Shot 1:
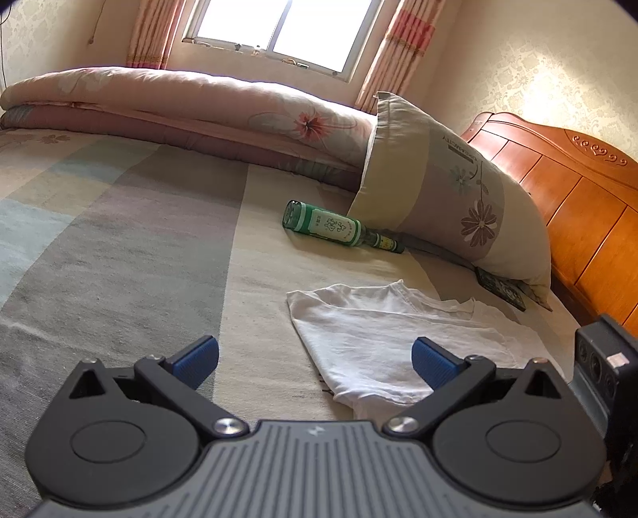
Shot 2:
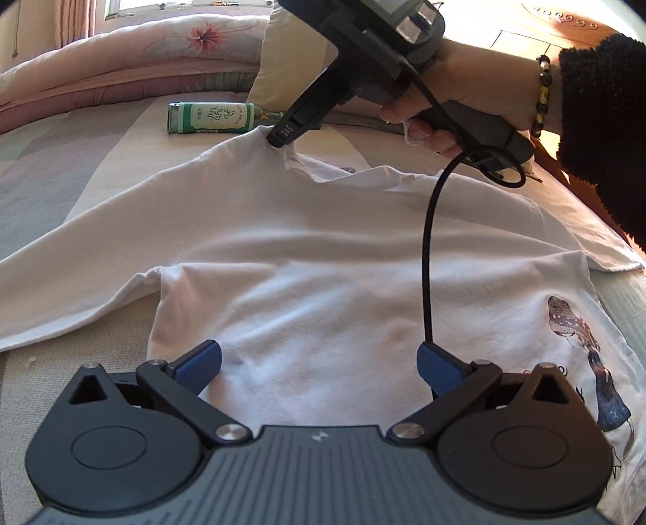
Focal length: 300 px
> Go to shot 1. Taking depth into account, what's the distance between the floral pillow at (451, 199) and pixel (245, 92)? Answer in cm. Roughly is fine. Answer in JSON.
{"estimate_cm": 53}
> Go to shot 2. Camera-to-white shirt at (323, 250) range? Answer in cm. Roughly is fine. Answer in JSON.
{"estimate_cm": 23}
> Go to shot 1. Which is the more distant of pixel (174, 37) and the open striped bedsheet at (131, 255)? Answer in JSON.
{"estimate": "pixel (174, 37)"}
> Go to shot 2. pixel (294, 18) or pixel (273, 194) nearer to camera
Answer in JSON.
{"estimate": "pixel (273, 194)"}
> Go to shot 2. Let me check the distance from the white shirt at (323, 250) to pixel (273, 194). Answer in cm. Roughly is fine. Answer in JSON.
{"estimate_cm": 6}
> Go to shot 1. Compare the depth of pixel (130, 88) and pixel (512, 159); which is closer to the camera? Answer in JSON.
{"estimate": "pixel (130, 88)"}
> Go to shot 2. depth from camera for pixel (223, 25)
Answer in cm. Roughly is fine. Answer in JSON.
{"estimate_cm": 48}
